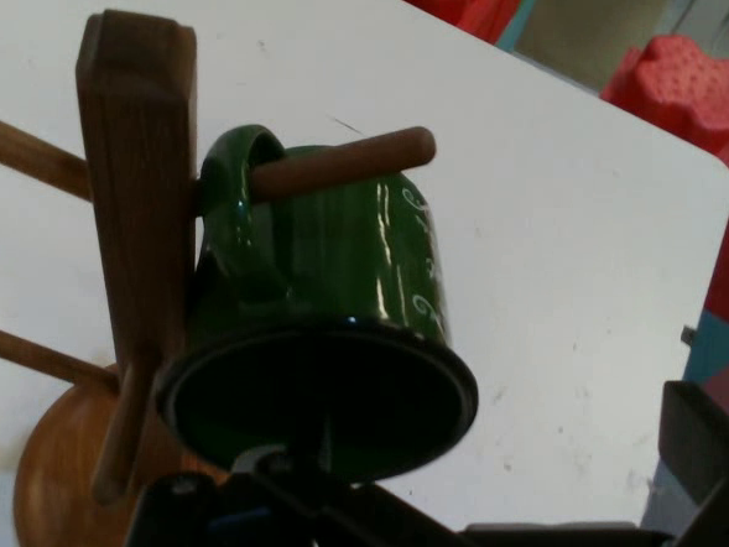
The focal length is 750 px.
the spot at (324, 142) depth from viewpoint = 593 mm
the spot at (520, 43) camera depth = 1681 mm
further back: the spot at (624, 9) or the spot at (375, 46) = the spot at (624, 9)
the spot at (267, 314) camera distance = 188 mm
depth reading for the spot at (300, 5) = 679 mm
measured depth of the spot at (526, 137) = 638 mm
